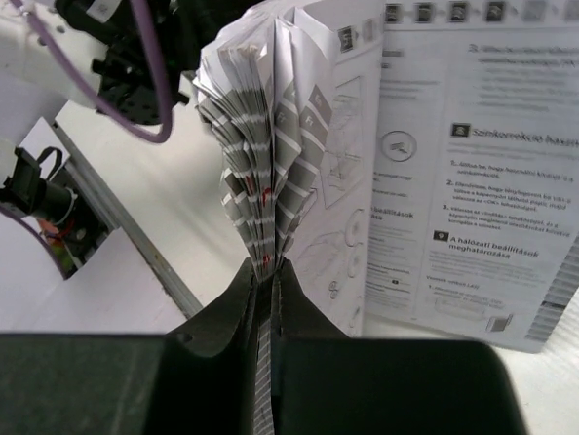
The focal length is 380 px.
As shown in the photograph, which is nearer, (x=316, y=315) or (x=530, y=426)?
(x=316, y=315)

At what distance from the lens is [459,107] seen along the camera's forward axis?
208mm

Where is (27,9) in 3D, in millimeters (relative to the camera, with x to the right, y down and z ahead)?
(-205, -163, 298)

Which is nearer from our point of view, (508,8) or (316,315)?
(316,315)

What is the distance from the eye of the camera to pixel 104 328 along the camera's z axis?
503mm

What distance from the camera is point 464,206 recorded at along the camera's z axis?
241 millimetres

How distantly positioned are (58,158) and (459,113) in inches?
27.84

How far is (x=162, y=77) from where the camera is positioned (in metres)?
0.315

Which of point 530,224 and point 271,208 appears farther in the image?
point 530,224

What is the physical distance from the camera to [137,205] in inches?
22.31

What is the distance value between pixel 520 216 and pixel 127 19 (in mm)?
299

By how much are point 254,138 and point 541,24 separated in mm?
159

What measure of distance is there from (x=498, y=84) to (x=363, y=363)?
20.6 centimetres

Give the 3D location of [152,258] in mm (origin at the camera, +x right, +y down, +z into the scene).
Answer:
(-185, 56, 513)

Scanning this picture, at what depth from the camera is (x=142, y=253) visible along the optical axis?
0.526 m

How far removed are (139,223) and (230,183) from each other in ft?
1.610

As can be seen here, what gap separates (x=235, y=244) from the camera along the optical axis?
46.1 cm

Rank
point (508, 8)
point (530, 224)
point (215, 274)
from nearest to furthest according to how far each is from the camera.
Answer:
point (508, 8) → point (530, 224) → point (215, 274)

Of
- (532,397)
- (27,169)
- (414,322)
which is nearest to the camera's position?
(532,397)

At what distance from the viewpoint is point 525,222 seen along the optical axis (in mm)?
229

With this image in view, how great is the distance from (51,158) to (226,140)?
0.725m

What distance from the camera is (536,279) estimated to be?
249 mm

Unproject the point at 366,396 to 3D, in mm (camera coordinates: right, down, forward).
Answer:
(6, 14, 30)
